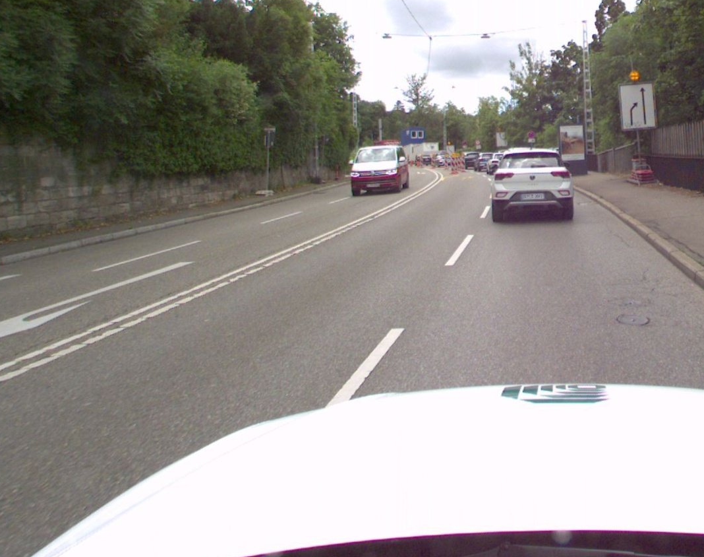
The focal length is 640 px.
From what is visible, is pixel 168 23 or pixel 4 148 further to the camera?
pixel 168 23

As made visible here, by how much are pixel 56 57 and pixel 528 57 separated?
5748 cm

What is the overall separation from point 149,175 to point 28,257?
7560 mm

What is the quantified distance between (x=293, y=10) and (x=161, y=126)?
15862 mm

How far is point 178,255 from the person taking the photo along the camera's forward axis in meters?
11.9

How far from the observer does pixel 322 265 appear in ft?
30.9

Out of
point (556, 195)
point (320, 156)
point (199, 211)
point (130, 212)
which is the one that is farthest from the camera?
point (320, 156)

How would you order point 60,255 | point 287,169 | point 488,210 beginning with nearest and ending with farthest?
point 60,255
point 488,210
point 287,169

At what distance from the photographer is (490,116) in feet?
248

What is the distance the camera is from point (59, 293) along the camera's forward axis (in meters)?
9.31

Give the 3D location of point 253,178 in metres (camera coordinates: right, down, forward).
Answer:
(-3.93, -4.32, 29.73)

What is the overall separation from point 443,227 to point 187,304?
629cm

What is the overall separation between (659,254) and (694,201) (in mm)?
5847

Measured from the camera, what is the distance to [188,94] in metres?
21.5

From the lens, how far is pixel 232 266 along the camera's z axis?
394 inches

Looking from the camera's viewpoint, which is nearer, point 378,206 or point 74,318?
point 74,318

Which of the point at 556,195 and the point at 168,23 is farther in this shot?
the point at 168,23

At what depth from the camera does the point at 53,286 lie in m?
9.94

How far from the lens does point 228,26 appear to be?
28.1 metres

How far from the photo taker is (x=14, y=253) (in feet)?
48.0

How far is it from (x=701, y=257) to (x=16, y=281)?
946 cm

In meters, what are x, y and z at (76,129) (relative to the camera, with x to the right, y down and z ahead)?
(-6.47, -3.80, 18.10)

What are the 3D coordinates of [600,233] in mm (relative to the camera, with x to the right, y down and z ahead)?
(4231, -638, 10482)
